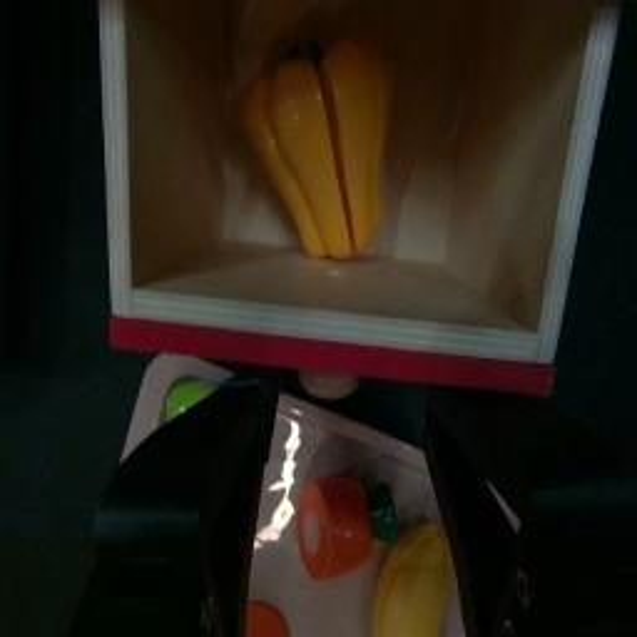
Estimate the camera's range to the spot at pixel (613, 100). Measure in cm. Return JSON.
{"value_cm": 19.0}
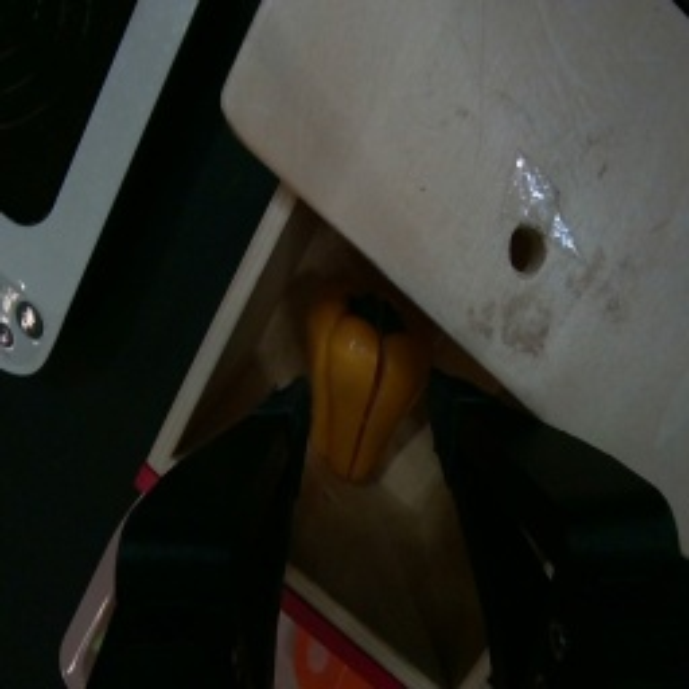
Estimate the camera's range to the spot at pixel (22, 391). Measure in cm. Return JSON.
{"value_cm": 19.8}
